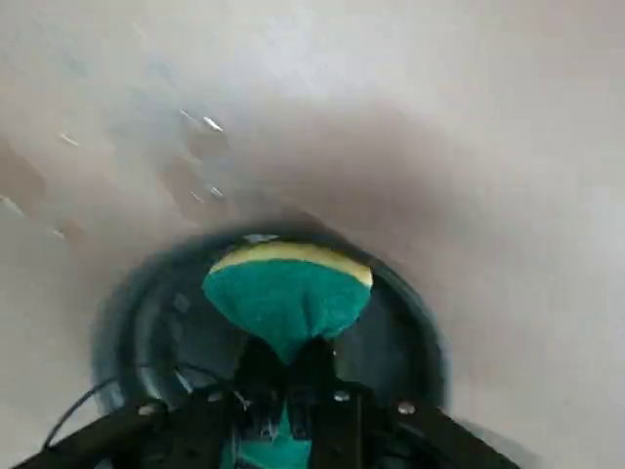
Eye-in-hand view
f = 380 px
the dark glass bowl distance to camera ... 196 mm
